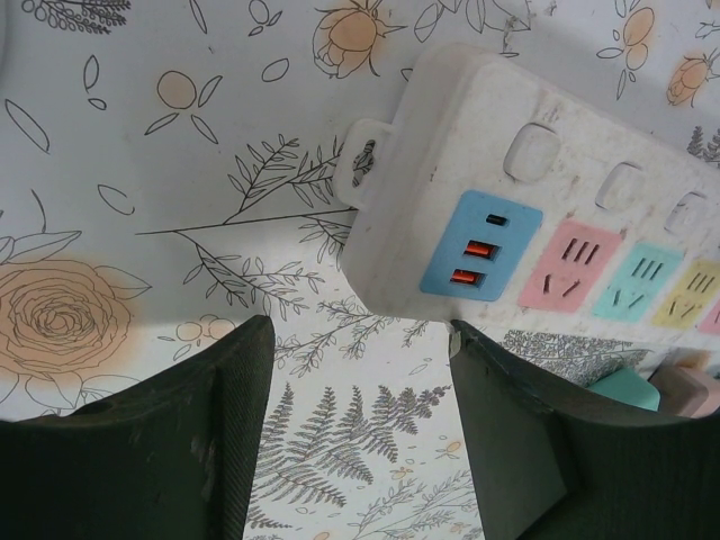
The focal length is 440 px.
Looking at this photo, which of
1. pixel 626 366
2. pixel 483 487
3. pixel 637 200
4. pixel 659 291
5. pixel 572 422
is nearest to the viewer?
pixel 572 422

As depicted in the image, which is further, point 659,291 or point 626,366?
point 626,366

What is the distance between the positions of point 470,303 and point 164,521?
0.343 ft

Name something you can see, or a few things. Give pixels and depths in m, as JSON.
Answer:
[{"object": "flowered table", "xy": [136, 169], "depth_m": 0.117}, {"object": "white power strip", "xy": [450, 125], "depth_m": 0.110}]

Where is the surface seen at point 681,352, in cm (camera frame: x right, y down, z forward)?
(21.4, 5.4, 28.6)

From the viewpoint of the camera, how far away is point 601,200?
5.59 inches

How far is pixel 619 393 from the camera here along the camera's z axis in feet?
0.827

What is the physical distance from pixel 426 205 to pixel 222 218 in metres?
0.061

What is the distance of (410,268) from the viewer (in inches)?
5.05

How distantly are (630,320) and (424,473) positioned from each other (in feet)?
0.448

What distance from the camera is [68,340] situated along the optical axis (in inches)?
5.28

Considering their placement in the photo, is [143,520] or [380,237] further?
[380,237]

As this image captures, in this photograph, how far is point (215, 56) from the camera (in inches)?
4.33

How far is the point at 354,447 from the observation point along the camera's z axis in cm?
21.3

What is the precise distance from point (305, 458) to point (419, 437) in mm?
61

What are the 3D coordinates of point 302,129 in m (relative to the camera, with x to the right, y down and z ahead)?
(-0.015, -0.041, 0.127)

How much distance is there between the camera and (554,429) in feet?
0.212

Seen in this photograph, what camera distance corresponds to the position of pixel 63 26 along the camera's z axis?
97mm
